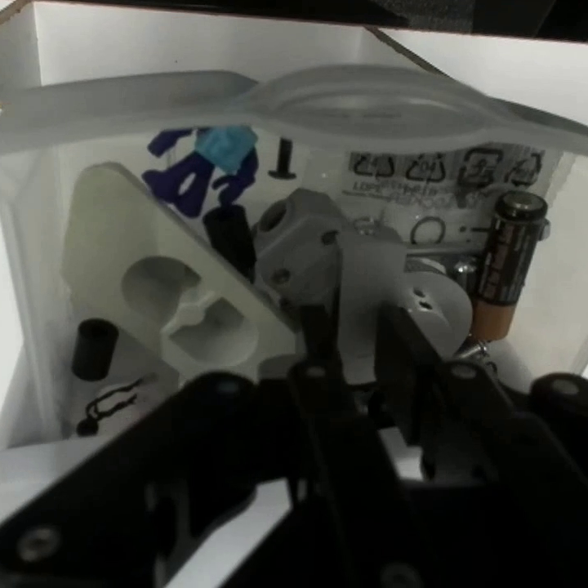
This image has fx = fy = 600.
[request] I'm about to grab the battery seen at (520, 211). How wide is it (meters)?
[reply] 0.012 meters.
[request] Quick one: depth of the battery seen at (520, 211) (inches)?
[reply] 6.6 inches.
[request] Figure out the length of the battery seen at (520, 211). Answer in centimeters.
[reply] 4.9 centimeters.
